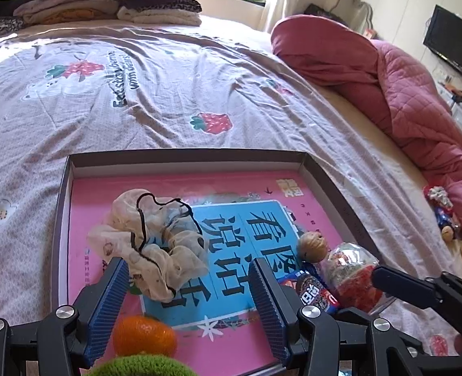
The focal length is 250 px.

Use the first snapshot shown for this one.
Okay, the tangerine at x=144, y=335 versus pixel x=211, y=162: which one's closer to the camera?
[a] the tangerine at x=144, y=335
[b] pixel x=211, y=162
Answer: [a] the tangerine at x=144, y=335
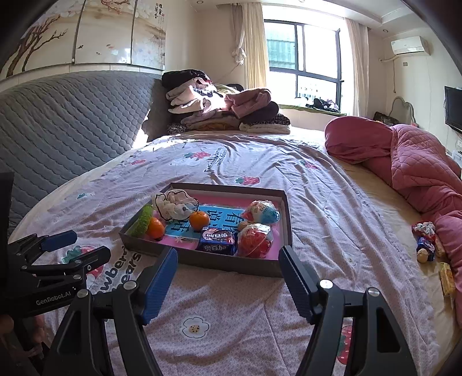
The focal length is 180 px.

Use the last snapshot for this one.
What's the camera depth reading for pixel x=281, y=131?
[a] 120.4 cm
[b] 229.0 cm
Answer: [a] 120.4 cm
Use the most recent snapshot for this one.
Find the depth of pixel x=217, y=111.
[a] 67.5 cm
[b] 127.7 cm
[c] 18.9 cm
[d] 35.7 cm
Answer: [b] 127.7 cm
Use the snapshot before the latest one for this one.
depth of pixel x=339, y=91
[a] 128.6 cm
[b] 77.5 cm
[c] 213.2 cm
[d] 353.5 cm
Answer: [b] 77.5 cm
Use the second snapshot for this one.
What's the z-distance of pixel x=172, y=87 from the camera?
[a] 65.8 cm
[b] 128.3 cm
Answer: [b] 128.3 cm
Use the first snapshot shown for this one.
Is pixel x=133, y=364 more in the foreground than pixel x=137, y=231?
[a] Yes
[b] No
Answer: [a] Yes
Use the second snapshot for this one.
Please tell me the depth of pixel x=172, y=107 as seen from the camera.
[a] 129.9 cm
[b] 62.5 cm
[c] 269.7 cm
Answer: [a] 129.9 cm
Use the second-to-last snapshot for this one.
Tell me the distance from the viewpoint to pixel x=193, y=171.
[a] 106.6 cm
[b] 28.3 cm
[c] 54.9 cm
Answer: [b] 28.3 cm
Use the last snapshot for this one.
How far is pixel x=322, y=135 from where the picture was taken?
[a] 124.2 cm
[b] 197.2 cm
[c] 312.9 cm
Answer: [a] 124.2 cm
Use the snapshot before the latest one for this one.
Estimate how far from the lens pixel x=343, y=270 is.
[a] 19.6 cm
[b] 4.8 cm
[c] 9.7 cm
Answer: [a] 19.6 cm
